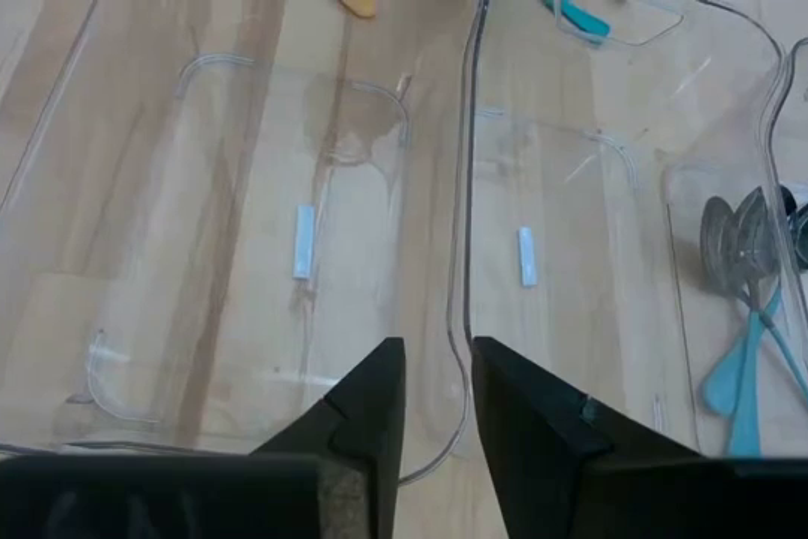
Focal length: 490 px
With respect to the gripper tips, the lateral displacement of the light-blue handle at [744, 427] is 200 millimetres right.
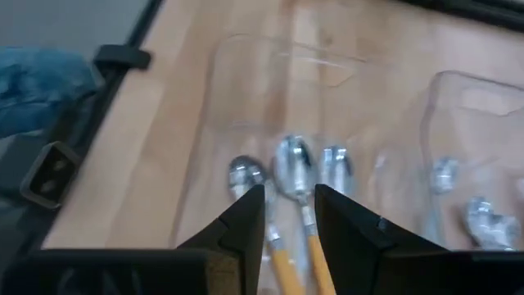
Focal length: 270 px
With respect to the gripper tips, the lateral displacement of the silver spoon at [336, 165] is 60 millimetres right.
